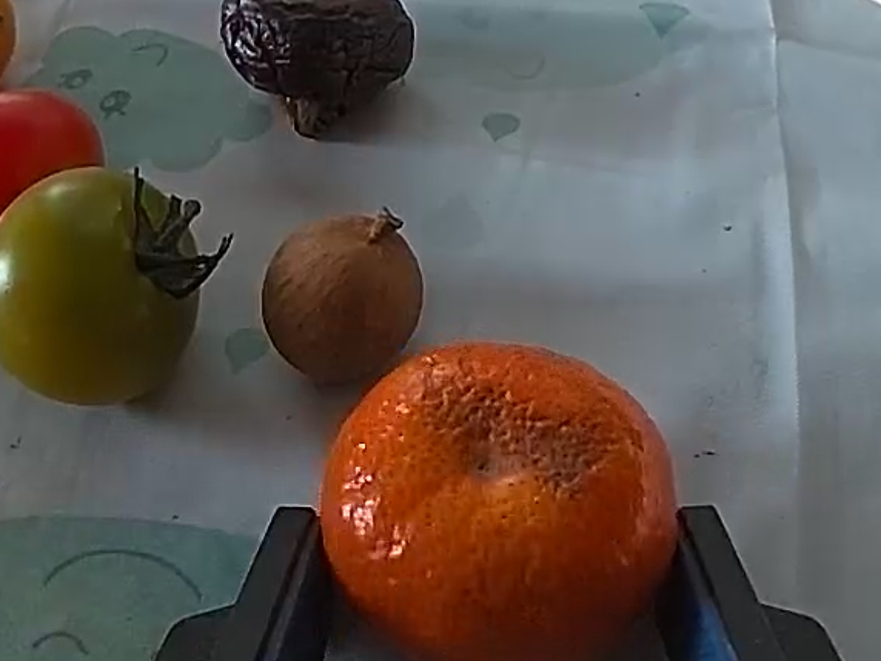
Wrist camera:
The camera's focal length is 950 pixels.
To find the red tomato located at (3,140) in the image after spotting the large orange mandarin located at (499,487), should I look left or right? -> left
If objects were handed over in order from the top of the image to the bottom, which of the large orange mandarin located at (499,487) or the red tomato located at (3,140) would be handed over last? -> the large orange mandarin
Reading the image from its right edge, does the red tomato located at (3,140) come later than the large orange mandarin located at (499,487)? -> yes
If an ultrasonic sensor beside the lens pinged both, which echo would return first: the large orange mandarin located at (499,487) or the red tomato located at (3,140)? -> the large orange mandarin
